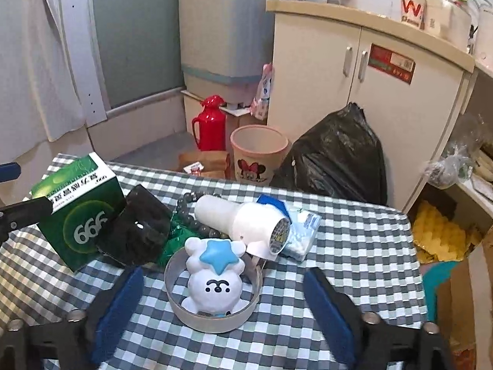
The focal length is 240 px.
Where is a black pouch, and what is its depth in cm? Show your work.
Position in the image: (134, 232)
Edges: (115, 214), (163, 250)
Apparent size = sqrt((163 - 115)**2 + (250 - 214)**2) = 60 px
True size ~ 5.5 cm
Distance from the camera = focal length * true size / apparent size = 240 * 5.5 / 60 = 22.0 cm
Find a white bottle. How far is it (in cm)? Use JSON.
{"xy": [239, 221], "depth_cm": 20.4}
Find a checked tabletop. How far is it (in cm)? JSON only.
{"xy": [358, 253], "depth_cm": 22.8}
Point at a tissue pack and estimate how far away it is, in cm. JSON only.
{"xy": [301, 230], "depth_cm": 23.1}
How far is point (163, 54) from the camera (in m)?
1.06
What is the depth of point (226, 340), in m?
0.17
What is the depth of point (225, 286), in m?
0.17
